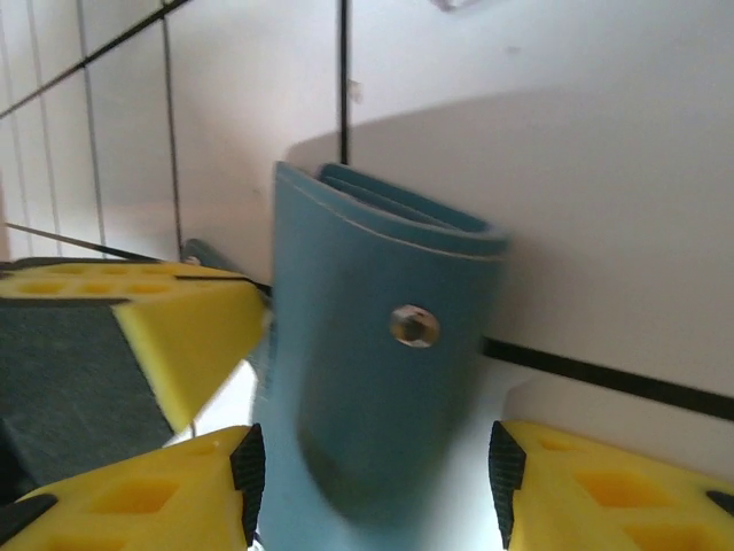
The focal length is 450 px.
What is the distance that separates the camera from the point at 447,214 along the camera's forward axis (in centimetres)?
9.6

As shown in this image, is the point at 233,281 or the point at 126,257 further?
the point at 126,257

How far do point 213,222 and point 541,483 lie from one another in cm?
14.0

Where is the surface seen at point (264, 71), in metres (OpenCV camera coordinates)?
(-0.031, -0.062, 0.135)

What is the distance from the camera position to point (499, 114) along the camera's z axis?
3.40 inches

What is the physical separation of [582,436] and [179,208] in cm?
16.5

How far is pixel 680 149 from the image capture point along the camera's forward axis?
0.068 metres

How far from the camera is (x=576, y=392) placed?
83 millimetres

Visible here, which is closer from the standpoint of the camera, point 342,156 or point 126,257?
point 342,156

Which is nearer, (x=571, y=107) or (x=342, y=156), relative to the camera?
(x=571, y=107)

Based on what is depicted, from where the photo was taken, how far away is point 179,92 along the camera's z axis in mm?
173

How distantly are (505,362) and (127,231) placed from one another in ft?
0.677

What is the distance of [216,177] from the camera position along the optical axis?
0.162 meters

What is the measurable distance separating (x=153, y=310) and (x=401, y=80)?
0.077m

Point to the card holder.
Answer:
(367, 379)

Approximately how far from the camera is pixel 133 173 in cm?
21.4

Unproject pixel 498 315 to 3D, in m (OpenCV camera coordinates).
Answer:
(0.027, 0.007, 0.092)

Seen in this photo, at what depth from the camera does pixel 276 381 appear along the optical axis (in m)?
0.126
